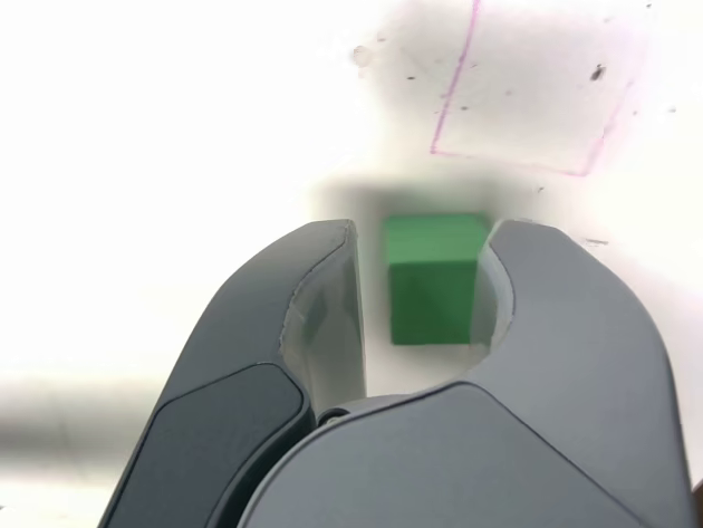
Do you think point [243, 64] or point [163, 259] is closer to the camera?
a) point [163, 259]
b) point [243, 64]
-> b)
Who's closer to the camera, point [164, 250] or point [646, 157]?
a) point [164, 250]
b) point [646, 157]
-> b)
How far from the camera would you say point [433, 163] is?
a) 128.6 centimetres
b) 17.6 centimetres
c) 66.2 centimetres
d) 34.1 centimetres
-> b)
